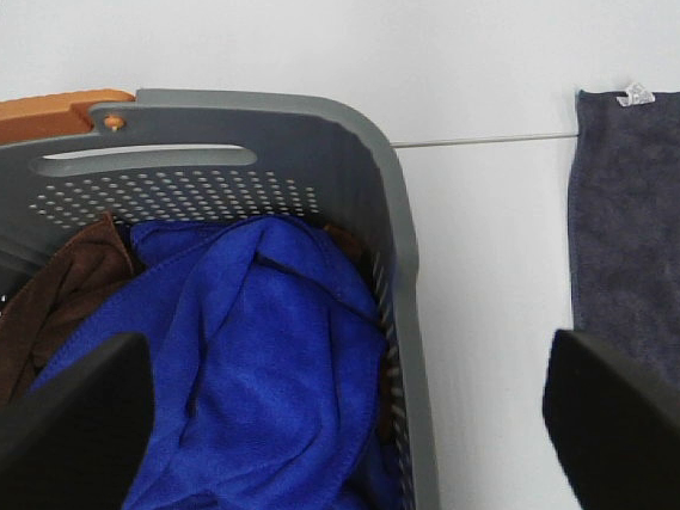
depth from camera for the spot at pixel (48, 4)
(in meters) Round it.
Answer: 0.50
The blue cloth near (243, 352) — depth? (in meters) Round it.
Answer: 0.36
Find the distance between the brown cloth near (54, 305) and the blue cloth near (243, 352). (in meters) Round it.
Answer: 0.13
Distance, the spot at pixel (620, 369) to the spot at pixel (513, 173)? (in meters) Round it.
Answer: 0.37
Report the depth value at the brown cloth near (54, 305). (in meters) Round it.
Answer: 0.38
